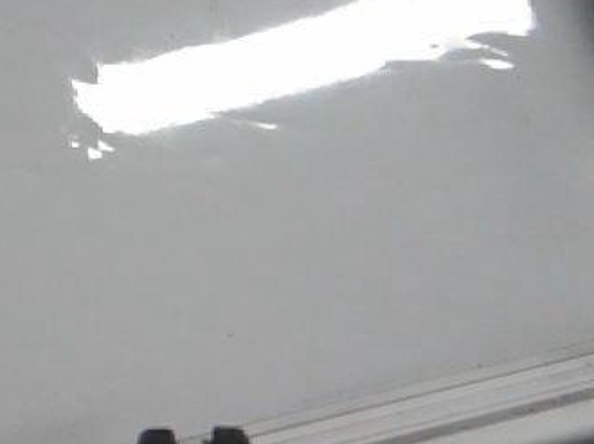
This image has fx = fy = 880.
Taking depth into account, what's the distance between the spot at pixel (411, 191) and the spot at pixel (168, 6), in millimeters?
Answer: about 67 millimetres
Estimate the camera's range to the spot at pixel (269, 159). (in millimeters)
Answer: about 189 millimetres
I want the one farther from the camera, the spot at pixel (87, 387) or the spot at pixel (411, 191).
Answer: the spot at pixel (411, 191)
